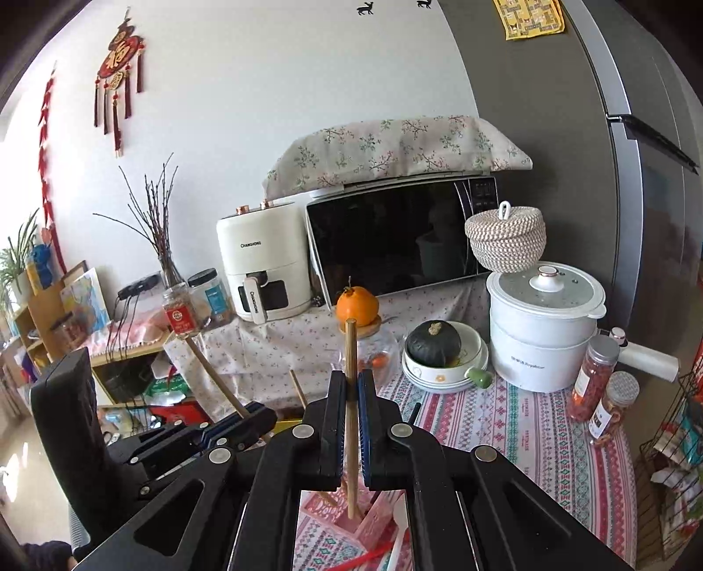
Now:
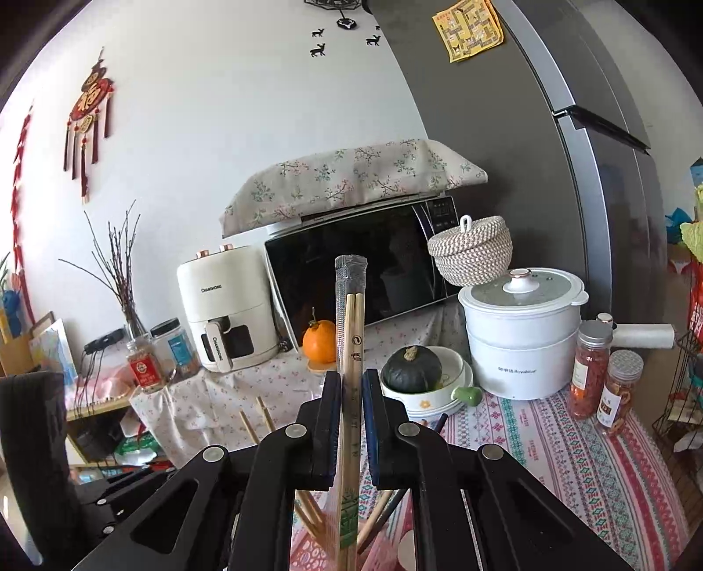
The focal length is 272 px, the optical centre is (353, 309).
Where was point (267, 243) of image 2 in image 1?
[308, 206]
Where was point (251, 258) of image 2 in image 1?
[292, 217]
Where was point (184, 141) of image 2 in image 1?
[224, 95]
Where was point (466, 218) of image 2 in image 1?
[505, 204]
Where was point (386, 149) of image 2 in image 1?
[434, 123]
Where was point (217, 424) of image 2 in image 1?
[247, 370]
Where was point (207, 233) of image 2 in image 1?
[248, 183]
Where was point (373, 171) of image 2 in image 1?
[418, 145]
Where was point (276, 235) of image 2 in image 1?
[317, 199]
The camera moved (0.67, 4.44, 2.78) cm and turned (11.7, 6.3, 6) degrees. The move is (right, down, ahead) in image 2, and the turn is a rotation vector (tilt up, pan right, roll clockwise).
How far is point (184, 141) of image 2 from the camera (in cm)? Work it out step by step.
Match in image 1: (224, 95)
Lens distortion: too large to triangulate
Estimated depth ≈ 67.3 cm
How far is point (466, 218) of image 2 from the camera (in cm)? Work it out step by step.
Match in image 1: (505, 204)
Lens distortion: too large to triangulate
Estimated depth ≈ 50.0 cm
